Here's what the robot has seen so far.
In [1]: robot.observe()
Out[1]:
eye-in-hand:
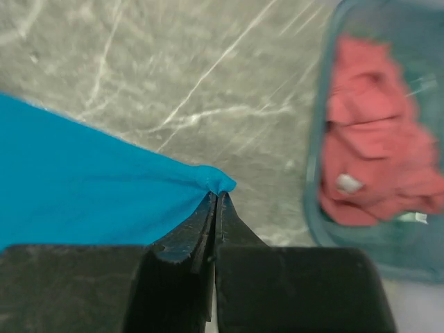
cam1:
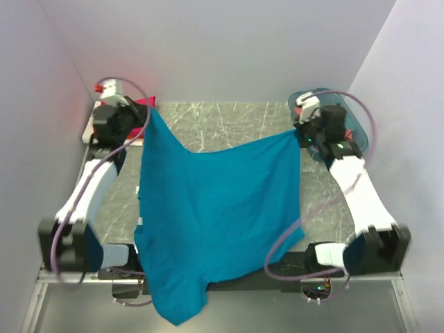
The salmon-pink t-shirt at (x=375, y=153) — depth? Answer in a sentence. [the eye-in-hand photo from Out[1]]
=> The camera is 34.0 cm from the salmon-pink t-shirt at (x=375, y=153).
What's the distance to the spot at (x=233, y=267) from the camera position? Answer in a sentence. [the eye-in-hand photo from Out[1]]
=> It's about 3.2 cm away.
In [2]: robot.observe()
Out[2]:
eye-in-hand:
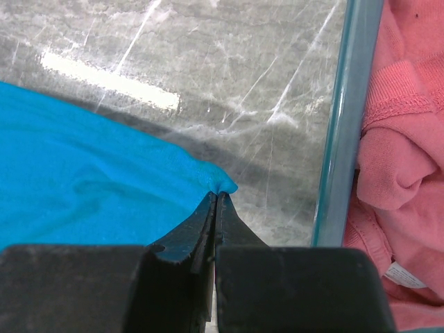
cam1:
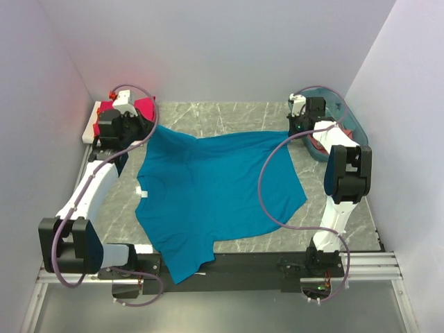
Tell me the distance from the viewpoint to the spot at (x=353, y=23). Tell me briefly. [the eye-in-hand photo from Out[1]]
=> About 37.5 cm from the camera.
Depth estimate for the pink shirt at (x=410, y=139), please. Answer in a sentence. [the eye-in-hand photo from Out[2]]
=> That's 12.1 cm.
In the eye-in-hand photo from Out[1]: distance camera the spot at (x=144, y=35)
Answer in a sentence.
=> I'd estimate 39.6 cm.
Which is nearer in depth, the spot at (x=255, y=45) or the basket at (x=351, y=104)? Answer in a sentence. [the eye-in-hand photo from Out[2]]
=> The basket at (x=351, y=104) is nearer.
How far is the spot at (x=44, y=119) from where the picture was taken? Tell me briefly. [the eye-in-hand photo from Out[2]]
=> Approximately 21.2 cm.
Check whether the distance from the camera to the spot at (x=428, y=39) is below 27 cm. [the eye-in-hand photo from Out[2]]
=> yes
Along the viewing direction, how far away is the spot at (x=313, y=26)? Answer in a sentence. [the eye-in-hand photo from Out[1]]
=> The spot at (x=313, y=26) sits about 43.5 cm away.
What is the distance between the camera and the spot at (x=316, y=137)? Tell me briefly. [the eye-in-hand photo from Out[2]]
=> Somewhere near 20.7 cm.
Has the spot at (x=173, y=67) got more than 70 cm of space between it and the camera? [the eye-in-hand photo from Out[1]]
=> no
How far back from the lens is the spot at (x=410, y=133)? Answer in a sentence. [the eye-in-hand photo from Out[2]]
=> I'd estimate 11.9 cm.
